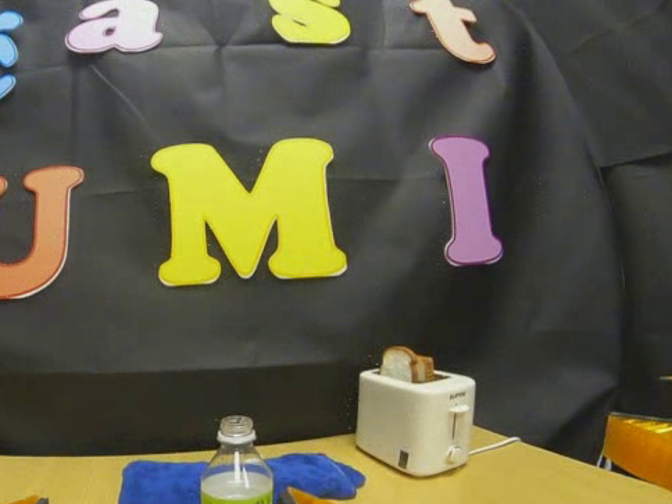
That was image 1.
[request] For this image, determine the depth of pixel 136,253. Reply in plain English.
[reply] 67.3 cm or so.
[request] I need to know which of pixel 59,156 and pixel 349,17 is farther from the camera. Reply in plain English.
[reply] Pixel 349,17, it's more distant.
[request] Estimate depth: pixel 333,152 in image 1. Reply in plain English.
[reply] Roughly 83.3 cm from the viewpoint.
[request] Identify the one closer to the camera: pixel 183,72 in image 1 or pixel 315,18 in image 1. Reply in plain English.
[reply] The closer one is pixel 183,72 in image 1.
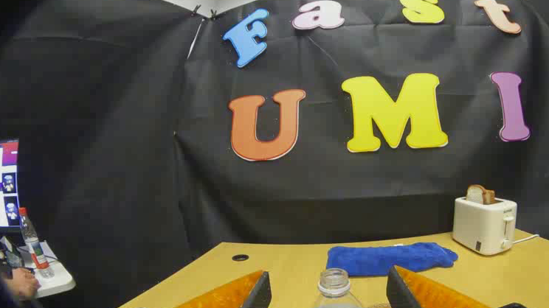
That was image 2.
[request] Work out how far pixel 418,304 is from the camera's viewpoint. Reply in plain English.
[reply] Somewhere near 7.4 cm.
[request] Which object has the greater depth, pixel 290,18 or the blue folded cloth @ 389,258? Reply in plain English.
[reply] Pixel 290,18, I'd say.
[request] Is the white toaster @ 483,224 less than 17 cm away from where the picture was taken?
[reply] No
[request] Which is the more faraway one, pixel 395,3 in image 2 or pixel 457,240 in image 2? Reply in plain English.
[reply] I'd go with pixel 395,3 in image 2.
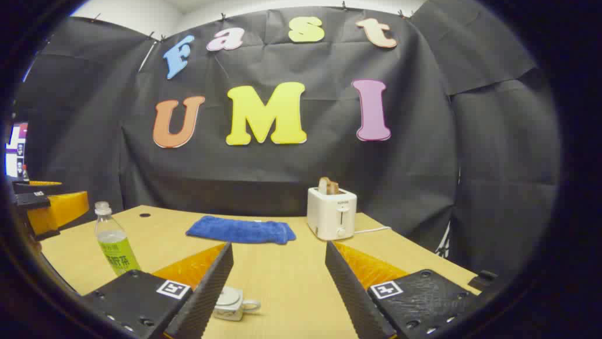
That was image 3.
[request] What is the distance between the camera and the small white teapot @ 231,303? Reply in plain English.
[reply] Looks like 18.5 cm.
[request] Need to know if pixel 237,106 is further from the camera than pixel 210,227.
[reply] Yes
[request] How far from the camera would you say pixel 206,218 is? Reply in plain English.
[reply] Close to 67.8 cm.
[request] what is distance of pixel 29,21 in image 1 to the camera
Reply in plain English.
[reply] That's 72.4 cm.
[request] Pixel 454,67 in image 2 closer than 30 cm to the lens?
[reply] No
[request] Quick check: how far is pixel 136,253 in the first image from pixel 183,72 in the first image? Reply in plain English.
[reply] Somewhere around 42.8 cm.
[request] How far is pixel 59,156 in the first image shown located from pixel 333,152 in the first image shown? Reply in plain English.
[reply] Approximately 51.7 cm.
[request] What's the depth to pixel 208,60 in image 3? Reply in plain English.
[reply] Depth: 81.8 cm.
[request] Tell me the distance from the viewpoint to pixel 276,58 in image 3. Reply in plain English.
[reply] 80.6 cm from the camera.
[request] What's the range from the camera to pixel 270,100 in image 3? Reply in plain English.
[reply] 80.9 cm, roughly.
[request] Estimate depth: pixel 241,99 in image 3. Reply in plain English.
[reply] Pixel 241,99 in image 3 sits about 81.5 cm away.
